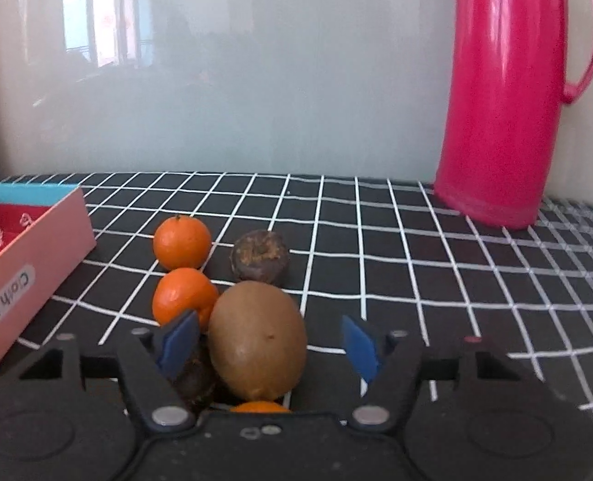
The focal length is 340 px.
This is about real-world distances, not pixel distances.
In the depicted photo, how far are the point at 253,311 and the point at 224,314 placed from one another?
0.014m

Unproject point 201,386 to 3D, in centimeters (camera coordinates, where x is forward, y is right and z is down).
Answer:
(14.0, -4.2, 6.6)

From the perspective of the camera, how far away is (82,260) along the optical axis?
24.7 centimetres

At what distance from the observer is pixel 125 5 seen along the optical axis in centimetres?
32.8

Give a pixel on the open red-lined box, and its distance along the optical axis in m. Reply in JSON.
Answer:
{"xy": [28, 261], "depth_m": 0.179}

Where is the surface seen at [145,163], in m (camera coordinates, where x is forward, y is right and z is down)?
(0.446, -0.214, -0.111)

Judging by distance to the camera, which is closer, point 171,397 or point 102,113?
point 171,397

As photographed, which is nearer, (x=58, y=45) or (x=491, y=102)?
(x=491, y=102)

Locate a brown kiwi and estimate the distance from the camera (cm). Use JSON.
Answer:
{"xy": [257, 341], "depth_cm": 14.3}

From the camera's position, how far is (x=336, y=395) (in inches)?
6.41

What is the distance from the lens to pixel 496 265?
0.258 m

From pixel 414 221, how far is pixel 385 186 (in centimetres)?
8.0

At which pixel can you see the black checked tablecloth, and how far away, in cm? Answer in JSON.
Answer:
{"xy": [418, 274], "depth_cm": 24.9}

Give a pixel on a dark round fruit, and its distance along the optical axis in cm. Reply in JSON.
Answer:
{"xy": [260, 257], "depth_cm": 22.6}

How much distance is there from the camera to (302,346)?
6.06 inches

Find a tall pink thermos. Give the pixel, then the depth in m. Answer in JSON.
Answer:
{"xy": [509, 78], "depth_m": 0.250}

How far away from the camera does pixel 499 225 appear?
0.312 m

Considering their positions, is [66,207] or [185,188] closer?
[66,207]

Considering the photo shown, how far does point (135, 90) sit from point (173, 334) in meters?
0.412

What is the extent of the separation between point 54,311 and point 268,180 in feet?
0.874

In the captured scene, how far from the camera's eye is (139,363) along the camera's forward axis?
72mm

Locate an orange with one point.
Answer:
[260, 407]

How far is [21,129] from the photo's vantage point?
0.427 metres
